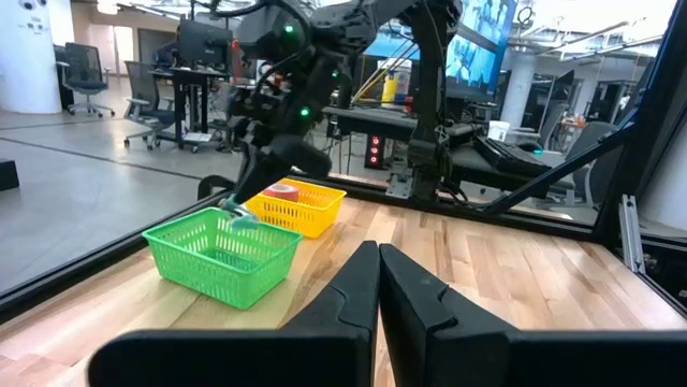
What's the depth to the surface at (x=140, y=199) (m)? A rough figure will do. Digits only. 2.67
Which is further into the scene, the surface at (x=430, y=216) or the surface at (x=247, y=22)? surface at (x=430, y=216)
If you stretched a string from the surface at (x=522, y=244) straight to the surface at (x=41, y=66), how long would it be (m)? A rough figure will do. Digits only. 5.66
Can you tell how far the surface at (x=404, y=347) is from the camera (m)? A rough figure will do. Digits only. 0.07
